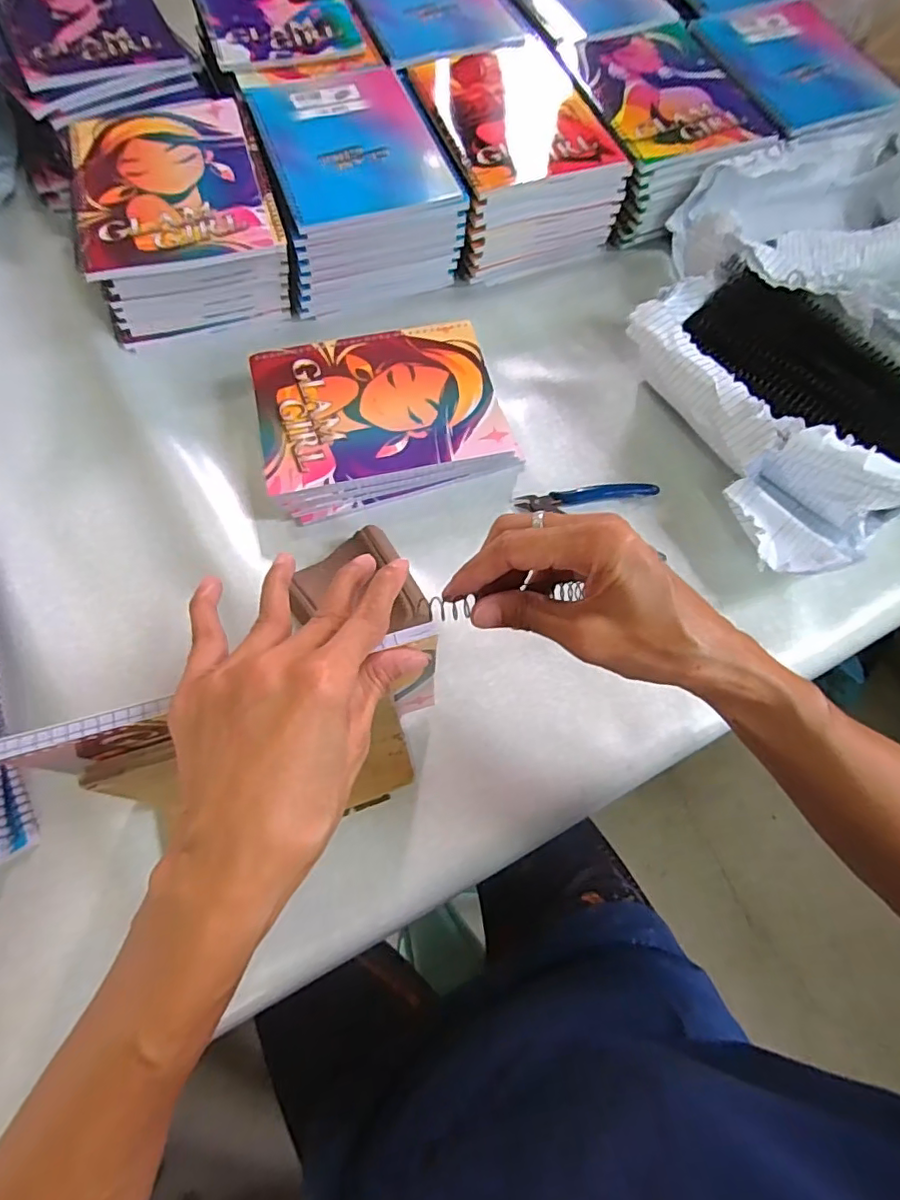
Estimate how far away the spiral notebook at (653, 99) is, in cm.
57.1
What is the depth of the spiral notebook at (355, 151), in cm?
51.3
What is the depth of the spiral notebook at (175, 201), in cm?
48.1
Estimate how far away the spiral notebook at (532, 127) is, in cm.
53.9
